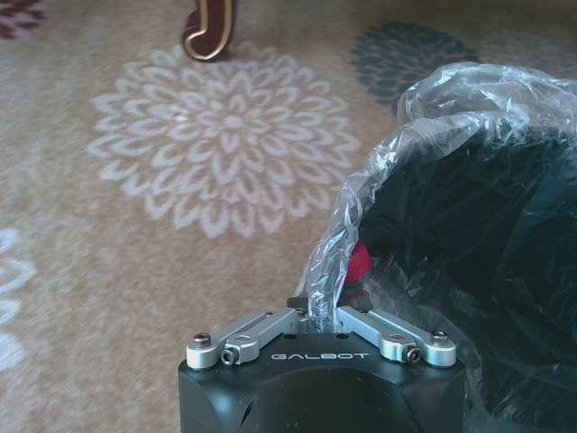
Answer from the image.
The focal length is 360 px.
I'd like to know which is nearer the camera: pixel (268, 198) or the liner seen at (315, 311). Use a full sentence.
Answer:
From the camera's viewpoint, the closer of pixel (268, 198) and the liner seen at (315, 311) is the liner seen at (315, 311).
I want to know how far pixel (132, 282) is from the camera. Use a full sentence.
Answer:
In camera coordinates, pixel (132, 282) has a depth of 45.4 centimeters.
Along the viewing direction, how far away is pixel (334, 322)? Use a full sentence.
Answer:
The range from the camera to pixel (334, 322) is 16.6 centimeters.
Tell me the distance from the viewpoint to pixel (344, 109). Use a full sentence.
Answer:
Pixel (344, 109) is at a depth of 68.2 centimeters.
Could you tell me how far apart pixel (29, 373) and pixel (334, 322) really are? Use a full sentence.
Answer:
Going straight from pixel (29, 373) to pixel (334, 322) covers 39.7 centimeters.
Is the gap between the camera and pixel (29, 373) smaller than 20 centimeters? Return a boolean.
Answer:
false
